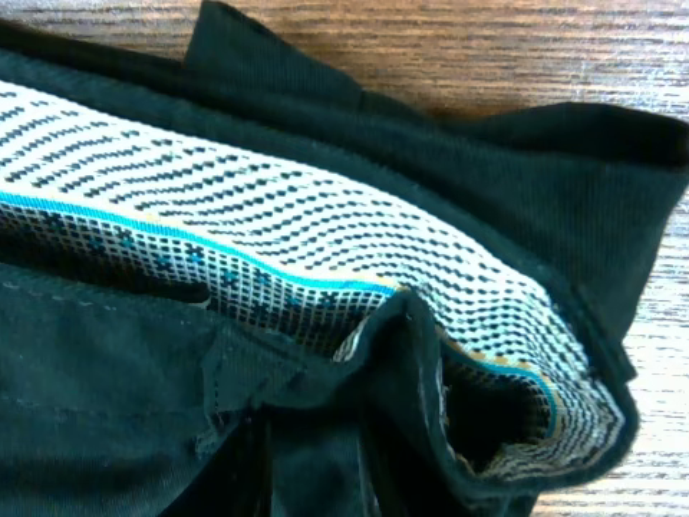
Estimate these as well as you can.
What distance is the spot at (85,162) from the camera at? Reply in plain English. 8.3 cm from the camera.
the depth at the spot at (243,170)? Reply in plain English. That's 8.2 cm.
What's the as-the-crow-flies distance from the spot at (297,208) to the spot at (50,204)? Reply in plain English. Roughly 4.9 cm in a straight line.
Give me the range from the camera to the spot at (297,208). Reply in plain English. Roughly 8.5 cm from the viewpoint.
